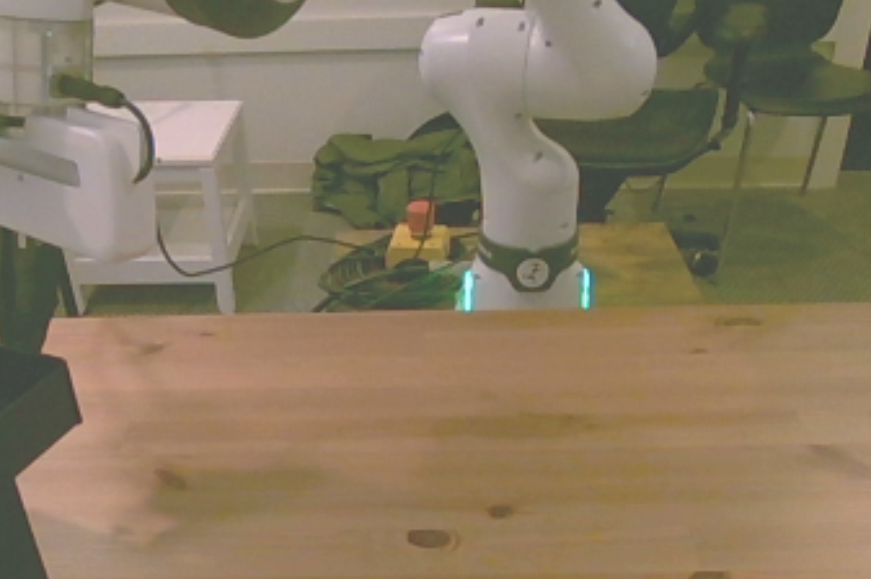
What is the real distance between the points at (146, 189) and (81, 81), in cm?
6.8
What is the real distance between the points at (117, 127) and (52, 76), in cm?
4.8
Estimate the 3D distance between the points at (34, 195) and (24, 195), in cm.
0.9
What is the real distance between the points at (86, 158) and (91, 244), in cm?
4.7
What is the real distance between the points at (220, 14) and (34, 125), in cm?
12.1
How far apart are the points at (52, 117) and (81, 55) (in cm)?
4.2
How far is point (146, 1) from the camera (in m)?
0.596
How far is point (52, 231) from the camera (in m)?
0.585
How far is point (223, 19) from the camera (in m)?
0.565
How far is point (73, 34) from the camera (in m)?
0.561
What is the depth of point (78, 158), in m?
0.558
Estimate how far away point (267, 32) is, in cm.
59.1
